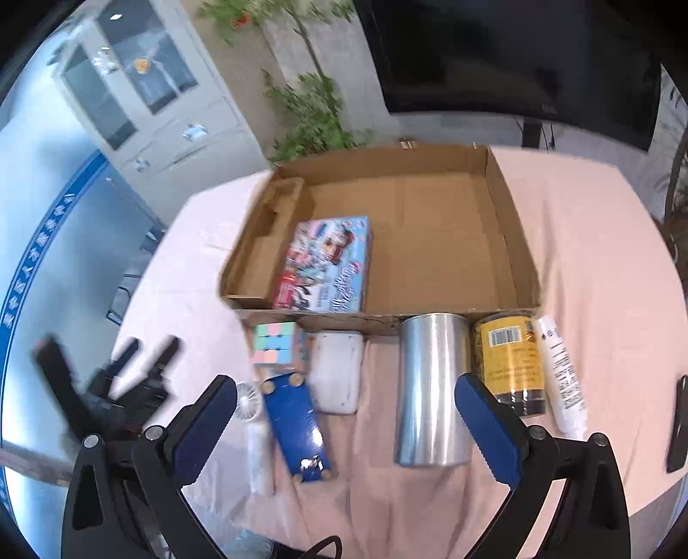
How far is point (378, 199) away from point (379, 216)? Measure in centimetres. Number only.
5.3

Find the difference in distance from the camera, point (449, 123) versus point (137, 335). Measure in centimetres. Number only.
38.2

Estimate the camera's range to point (379, 216). Measure in centimetres. Number only.
50.2

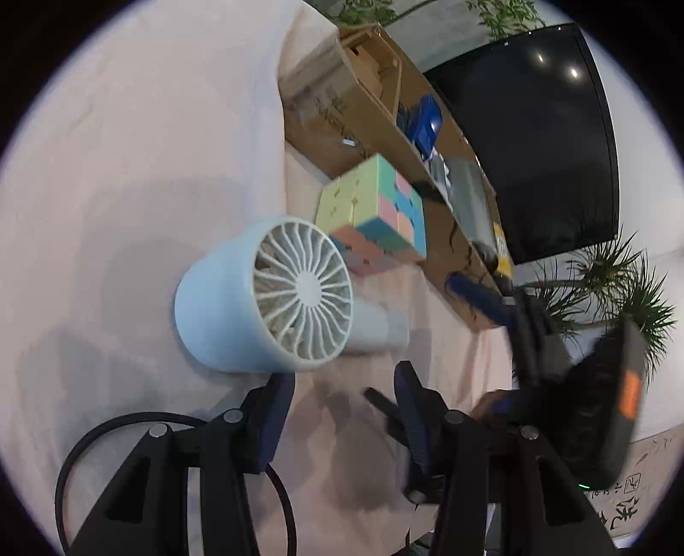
How far is point (160, 341) away from point (234, 356)? Measure in centimetres. Number only.
4.1

Find the difference in distance from the camera, point (287, 460) versus point (234, 356). Measure in centimetres. Number only.
3.6

Estimate the camera's range to point (271, 224). Measure in centimetres. Number only.
9.2

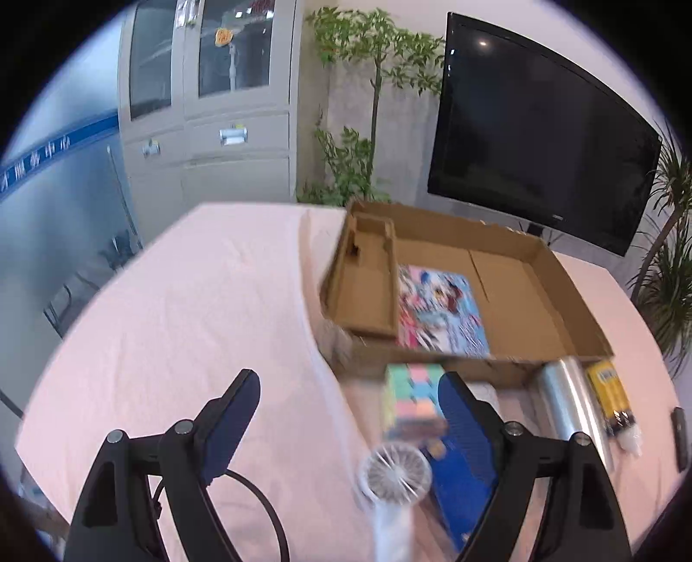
How far is point (536, 186) away from point (190, 202)? Measure in centimetres. Number only.
129.8

Find the difference in distance from the camera, point (573, 274) versus point (306, 332). Measure in centimetres. Number only.
20.1

Estimate the camera's range to point (536, 186). Measure in centimetres. Number only.
73.9

